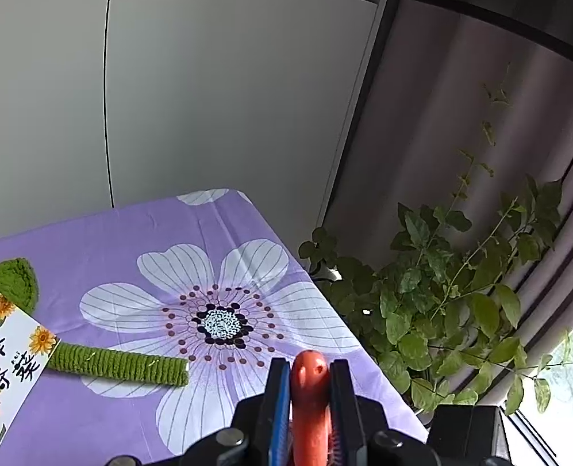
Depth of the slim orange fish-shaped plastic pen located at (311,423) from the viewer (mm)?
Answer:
105 millimeters
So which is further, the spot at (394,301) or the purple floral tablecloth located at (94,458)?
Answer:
the spot at (394,301)
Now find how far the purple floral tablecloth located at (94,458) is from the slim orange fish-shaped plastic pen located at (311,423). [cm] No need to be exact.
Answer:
20 centimeters
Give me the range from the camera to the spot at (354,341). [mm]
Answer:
317 millimeters
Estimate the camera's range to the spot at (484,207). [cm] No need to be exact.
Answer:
58 centimeters
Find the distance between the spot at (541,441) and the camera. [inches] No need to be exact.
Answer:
32 inches
